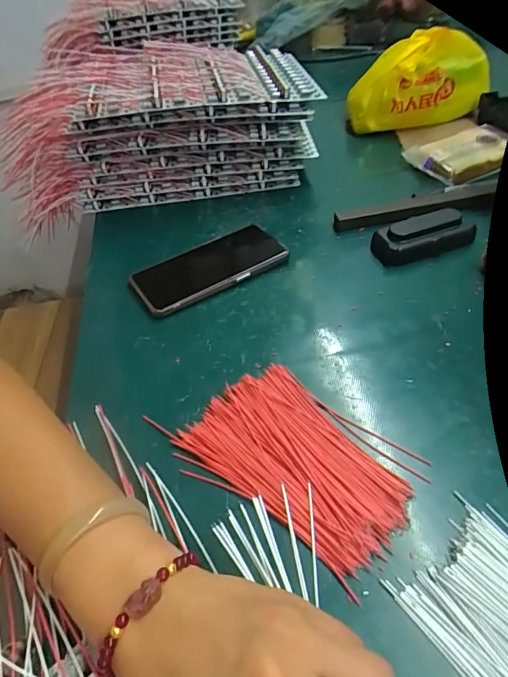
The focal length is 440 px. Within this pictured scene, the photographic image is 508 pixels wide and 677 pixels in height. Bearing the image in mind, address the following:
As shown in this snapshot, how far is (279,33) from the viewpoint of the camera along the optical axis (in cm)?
90.8

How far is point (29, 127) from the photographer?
54.3 centimetres

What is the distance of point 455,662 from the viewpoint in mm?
226

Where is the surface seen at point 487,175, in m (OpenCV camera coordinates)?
(0.294, -0.205, 0.547)

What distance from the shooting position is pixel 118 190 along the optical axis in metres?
0.574

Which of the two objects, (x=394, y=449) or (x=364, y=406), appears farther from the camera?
(x=364, y=406)

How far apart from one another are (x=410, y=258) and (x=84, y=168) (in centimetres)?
41.6

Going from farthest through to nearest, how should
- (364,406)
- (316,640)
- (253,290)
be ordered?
(253,290)
(364,406)
(316,640)

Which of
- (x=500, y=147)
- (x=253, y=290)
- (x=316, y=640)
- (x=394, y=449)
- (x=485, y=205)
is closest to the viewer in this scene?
(x=316, y=640)

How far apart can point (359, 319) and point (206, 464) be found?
19.6 centimetres

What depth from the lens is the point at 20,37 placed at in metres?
0.942

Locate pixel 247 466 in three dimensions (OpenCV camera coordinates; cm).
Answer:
(-0.4, 9.1, 30.7)

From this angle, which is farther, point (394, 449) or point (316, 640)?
point (394, 449)

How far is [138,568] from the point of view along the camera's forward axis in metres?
0.219

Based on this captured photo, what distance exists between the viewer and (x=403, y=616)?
243mm

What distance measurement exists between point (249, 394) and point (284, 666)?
20.0cm

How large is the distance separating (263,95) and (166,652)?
532 mm

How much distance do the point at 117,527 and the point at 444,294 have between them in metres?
0.349

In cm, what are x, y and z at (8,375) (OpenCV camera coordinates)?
(-16.5, 2.5, 29.3)

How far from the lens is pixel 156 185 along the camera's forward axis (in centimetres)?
57.4

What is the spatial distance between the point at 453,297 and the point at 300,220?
20.3 centimetres

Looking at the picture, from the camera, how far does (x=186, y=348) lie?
1.298ft

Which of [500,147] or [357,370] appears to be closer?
[357,370]
